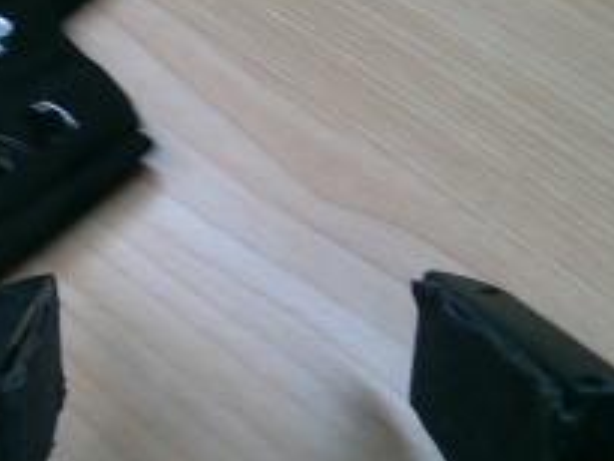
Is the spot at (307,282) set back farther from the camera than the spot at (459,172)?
no

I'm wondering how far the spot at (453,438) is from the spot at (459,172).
about 7.6 cm

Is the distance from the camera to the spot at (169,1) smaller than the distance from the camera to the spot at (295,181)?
no

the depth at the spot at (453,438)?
about 9.0 cm

